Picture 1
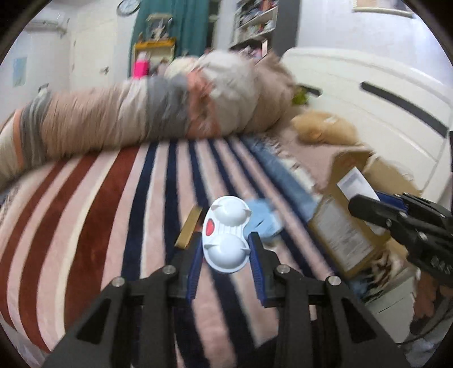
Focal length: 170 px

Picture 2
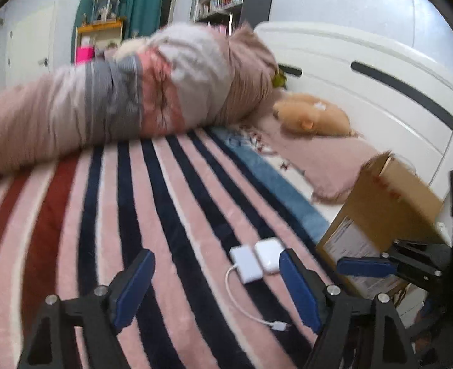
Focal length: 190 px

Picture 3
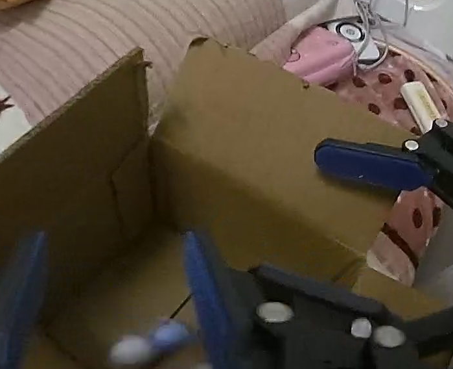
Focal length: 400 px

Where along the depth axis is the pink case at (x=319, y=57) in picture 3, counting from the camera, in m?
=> 0.418 metres
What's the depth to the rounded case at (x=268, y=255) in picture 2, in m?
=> 0.249 metres
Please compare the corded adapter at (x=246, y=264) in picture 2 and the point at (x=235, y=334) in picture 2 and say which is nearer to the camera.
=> the point at (x=235, y=334) in picture 2
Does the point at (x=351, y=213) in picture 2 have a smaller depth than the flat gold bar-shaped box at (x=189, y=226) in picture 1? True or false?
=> true
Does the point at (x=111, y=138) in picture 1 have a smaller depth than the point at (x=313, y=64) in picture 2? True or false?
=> true
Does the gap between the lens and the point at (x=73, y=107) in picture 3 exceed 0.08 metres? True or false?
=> true
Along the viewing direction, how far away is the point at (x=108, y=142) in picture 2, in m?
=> 0.444 metres
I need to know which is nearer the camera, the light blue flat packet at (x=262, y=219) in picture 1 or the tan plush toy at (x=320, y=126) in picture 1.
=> the light blue flat packet
